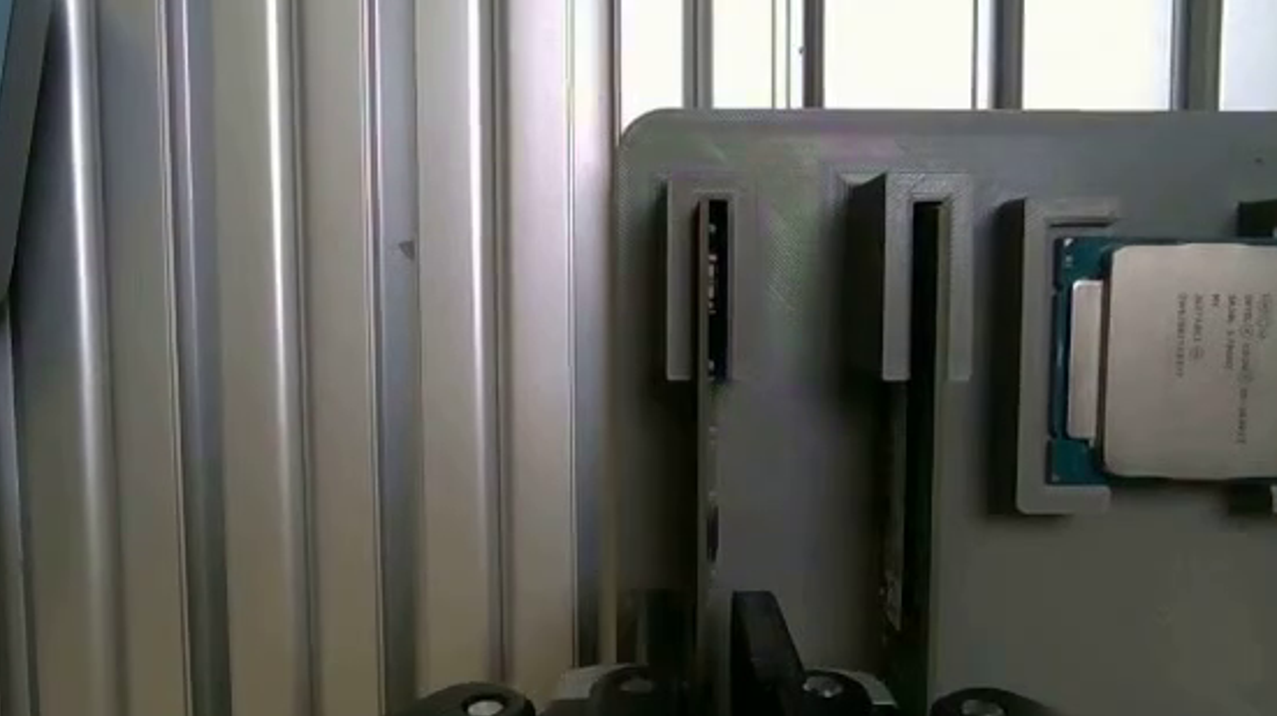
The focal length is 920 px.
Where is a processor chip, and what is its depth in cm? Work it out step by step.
Location: (1208, 330)
Edges: (1203, 477), (1213, 243)
Apparent size = sqrt((1213 - 1203)^2 + (477 - 243)^2) = 234 px
True size: about 4.2 cm
Distance from the camera = focal length * true size / apparent size = 920 * 4.2 / 234 = 16.5 cm
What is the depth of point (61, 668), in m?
0.187
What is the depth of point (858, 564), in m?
0.179
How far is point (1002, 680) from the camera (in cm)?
18.0
